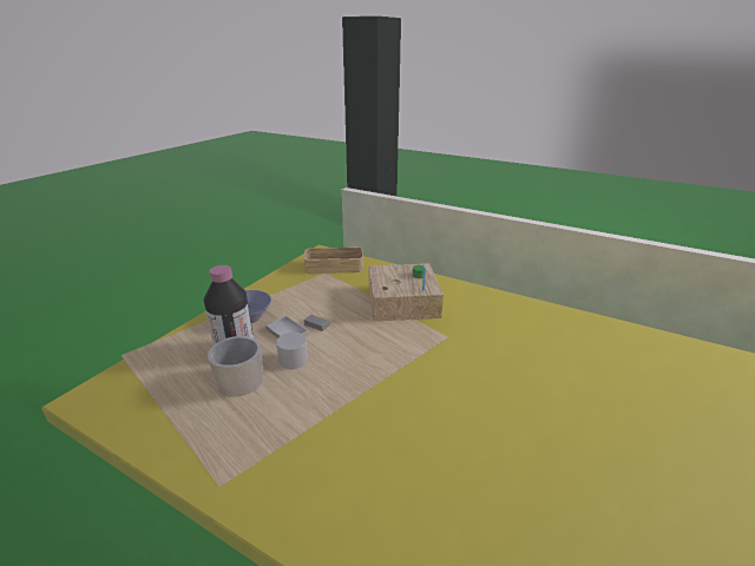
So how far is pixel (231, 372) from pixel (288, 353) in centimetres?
9.1
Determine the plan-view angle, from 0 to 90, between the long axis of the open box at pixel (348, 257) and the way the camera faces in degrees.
86
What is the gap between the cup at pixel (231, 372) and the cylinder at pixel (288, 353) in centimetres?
2.7
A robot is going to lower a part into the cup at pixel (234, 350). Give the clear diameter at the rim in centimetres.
6.3
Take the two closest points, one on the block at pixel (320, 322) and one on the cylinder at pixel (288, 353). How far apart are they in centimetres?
6.4
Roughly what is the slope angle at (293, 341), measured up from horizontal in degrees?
0
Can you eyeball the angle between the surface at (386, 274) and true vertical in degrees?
89
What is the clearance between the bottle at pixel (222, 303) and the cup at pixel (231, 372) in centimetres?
1.2
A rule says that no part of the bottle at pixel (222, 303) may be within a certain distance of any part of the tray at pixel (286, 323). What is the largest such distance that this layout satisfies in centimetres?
3.6
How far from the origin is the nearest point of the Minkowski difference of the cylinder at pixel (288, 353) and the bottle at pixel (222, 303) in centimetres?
4.8
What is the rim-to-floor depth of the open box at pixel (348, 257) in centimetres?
3.2
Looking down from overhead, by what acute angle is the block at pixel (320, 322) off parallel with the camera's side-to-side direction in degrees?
30
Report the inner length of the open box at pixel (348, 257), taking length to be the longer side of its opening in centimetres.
12.4
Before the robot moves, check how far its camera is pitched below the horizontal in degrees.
29
